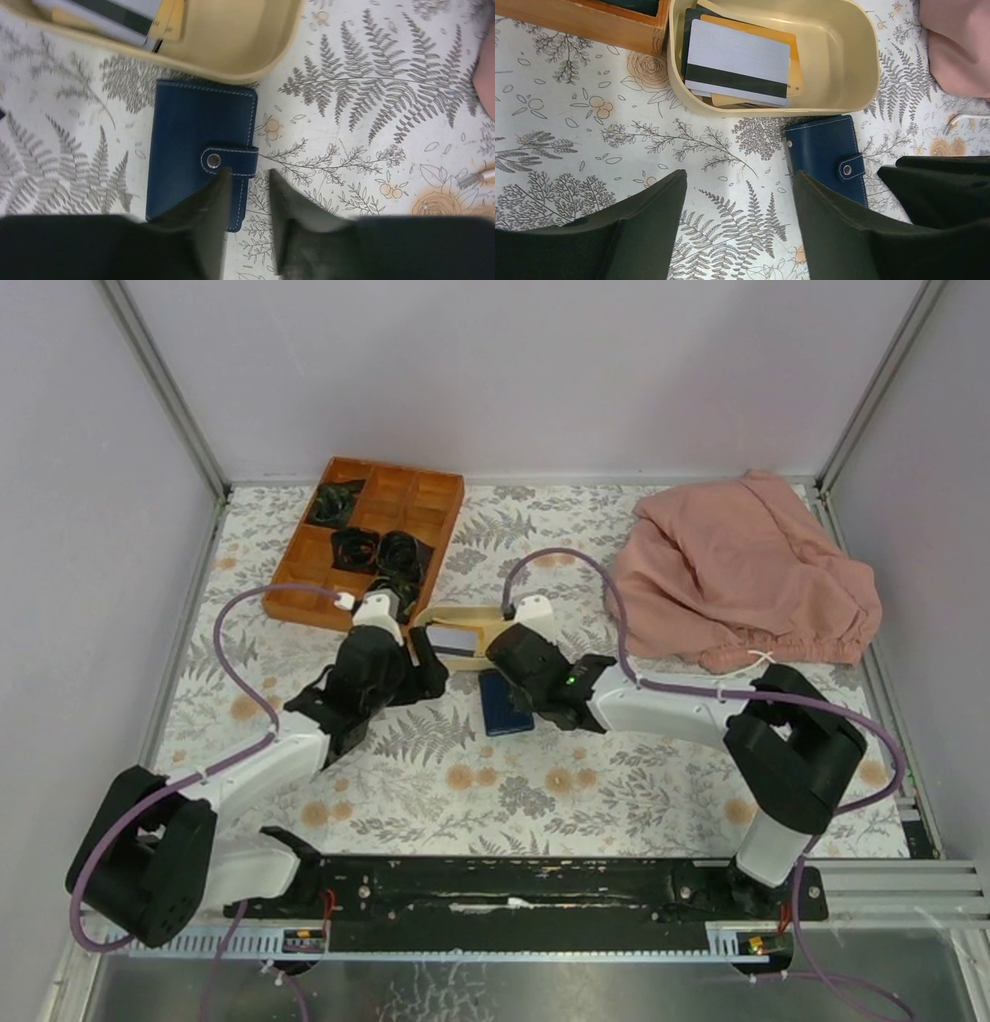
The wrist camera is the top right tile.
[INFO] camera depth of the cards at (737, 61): 0.20 meters
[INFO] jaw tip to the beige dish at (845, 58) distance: 0.19 meters
